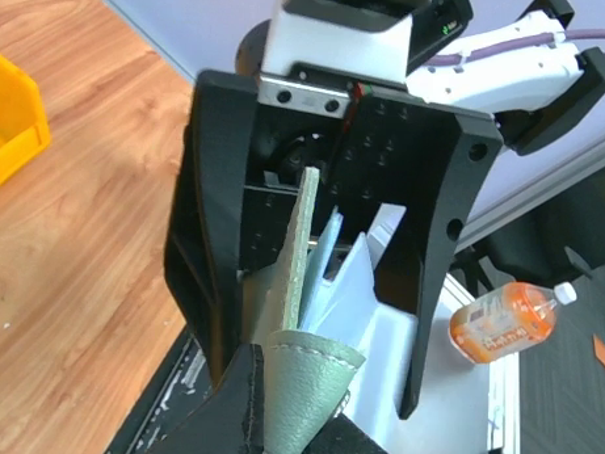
From the middle of the image, which direction, right or left, should a sideways sweep go so that it reaches the border having never met the orange bottle at x=508, y=320? left
With the camera turning leftward, would whatever is at the centre of the current view leave the shot earlier or later than the orange bottle at x=508, y=320? later
